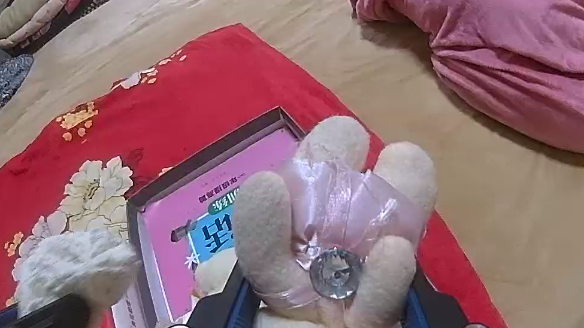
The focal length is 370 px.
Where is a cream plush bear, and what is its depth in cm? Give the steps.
Pixel: (327, 265)
Edge pixels: (235, 244), (407, 289)
Size in the image = √((407 − 235)² + (289 − 244)²) = 178 px
True size ≈ 5.1 cm
Depth = focal length × true size ÷ size in the image = 370 × 5.1 ÷ 178 = 10.6 cm
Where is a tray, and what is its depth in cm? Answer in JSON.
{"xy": [207, 163], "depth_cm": 43.1}
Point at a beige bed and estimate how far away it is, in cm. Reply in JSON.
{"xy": [542, 229], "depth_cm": 29.3}
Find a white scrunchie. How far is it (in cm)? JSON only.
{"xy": [69, 271], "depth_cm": 14.3}
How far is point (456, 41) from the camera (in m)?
0.38
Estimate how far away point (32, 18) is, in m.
1.31
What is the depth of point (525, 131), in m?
0.35
